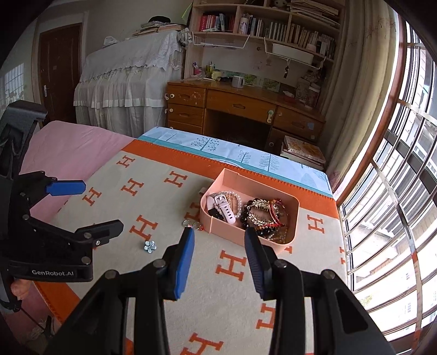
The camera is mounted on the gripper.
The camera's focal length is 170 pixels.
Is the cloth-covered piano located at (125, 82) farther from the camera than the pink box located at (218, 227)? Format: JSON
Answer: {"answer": true}
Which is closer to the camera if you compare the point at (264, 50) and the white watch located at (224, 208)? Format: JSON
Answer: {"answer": "white watch located at (224, 208)"}
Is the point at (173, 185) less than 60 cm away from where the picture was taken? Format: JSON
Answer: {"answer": true}
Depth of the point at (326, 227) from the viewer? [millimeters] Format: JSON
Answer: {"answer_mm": 327}
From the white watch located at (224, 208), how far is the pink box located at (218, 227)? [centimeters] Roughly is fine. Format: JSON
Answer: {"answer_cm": 3}
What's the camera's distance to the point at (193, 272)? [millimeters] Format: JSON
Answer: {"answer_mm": 238}
